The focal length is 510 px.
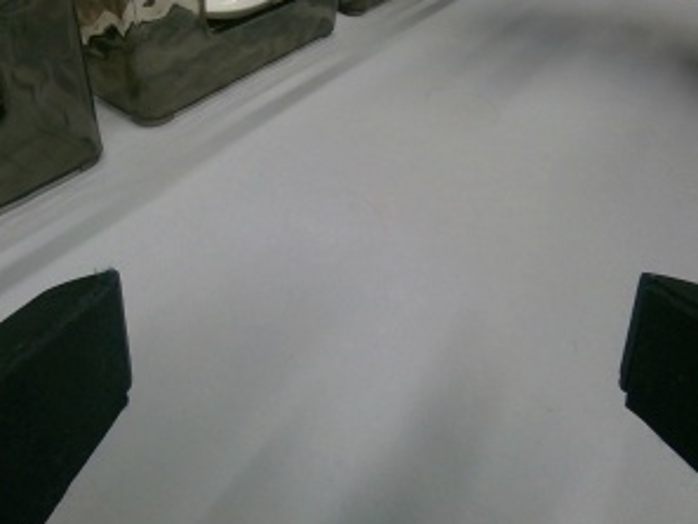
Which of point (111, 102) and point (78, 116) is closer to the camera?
point (78, 116)

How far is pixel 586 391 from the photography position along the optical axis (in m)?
0.17

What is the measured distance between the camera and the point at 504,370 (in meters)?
0.17

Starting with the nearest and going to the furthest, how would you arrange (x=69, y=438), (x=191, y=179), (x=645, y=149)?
1. (x=69, y=438)
2. (x=191, y=179)
3. (x=645, y=149)

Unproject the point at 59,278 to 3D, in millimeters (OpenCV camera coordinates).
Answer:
(-94, 5, 161)

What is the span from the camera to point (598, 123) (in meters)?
0.29

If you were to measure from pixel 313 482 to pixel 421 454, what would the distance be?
0.03 metres

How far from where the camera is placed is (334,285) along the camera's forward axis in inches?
7.06

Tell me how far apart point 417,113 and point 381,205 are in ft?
0.25

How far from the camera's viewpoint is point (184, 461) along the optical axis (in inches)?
5.17

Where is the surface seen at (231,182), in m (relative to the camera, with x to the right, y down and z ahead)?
(-0.048, -0.033, 0.206)

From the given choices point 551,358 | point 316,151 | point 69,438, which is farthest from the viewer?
point 316,151

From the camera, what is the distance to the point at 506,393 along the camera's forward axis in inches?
6.42

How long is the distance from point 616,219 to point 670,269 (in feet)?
0.10

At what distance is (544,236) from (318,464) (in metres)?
0.14

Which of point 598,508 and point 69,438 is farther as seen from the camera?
point 598,508

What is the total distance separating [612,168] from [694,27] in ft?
0.85

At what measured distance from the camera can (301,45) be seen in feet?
0.93

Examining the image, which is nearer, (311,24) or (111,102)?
(111,102)

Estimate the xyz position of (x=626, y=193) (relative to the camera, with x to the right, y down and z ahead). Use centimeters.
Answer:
(13.2, -3.3, 24.8)

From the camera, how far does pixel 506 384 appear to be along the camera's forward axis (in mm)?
165

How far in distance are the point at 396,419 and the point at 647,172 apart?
200 mm

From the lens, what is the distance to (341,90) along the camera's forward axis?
267 mm
